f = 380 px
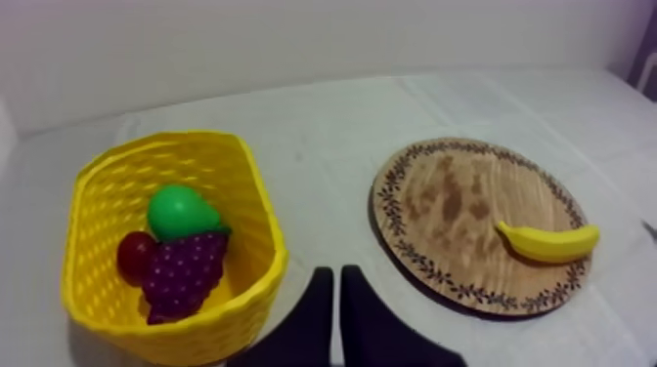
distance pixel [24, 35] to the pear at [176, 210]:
425 mm
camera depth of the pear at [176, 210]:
362 mm
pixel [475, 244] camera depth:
391 mm
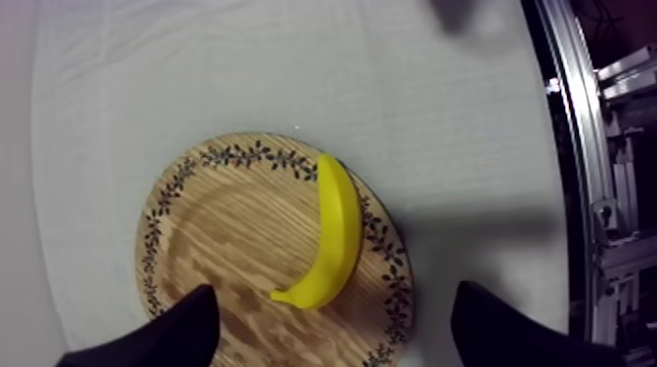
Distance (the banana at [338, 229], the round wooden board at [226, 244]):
115 mm
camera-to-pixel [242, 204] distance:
313 mm
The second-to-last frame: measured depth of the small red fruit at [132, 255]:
333 mm
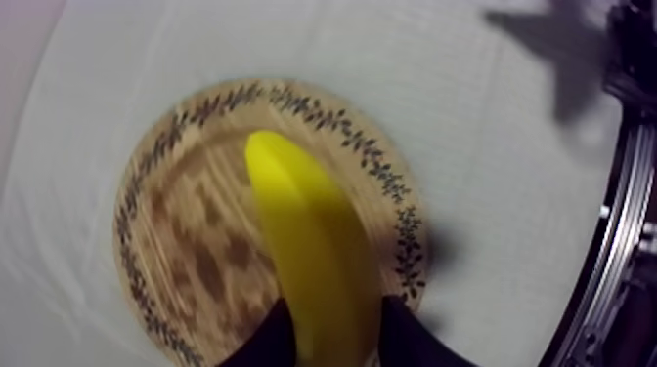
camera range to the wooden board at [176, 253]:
298 mm
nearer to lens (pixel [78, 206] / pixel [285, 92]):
pixel [285, 92]
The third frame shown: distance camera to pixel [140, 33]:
314 mm
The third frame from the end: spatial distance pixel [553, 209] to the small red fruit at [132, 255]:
488 mm
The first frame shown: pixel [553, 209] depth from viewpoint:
420 mm
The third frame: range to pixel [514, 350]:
260 mm
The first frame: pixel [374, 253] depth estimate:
404 mm
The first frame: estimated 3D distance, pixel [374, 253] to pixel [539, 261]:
190 mm
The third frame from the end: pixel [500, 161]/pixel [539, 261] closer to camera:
pixel [539, 261]
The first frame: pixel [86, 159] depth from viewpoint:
512 mm
